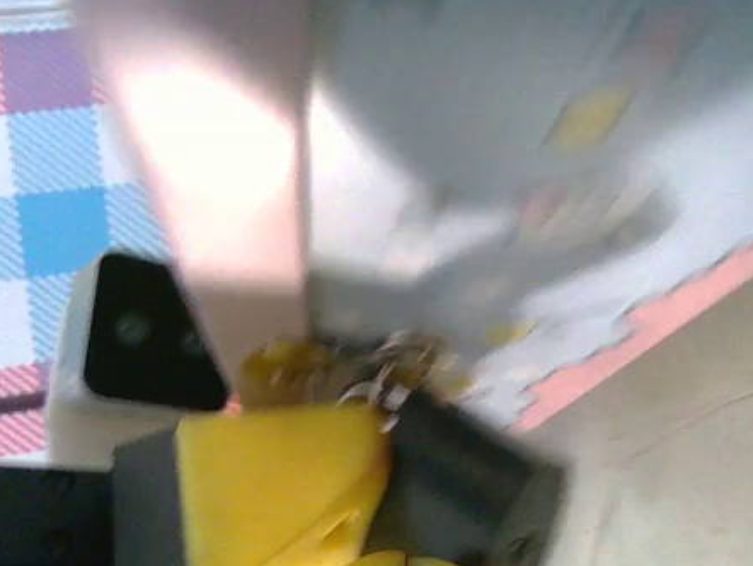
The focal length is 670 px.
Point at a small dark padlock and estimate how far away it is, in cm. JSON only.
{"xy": [474, 498], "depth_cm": 9.1}
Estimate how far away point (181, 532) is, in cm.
10.7
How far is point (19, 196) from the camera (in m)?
0.69
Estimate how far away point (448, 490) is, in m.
0.10
